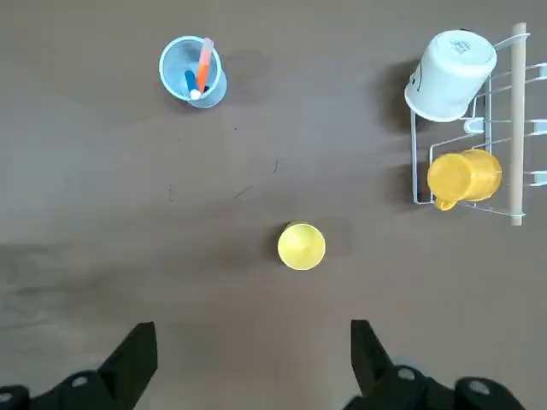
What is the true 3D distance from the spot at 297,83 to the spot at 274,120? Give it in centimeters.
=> ~7.3 cm
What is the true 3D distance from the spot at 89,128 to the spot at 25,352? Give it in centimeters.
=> ~46.8 cm
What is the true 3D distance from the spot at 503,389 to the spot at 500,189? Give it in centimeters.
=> ~61.2 cm
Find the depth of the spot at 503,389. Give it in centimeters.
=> ~8.7 cm
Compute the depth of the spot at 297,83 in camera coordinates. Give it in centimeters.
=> ~56.9 cm
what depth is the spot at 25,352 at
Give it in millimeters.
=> ~658 mm
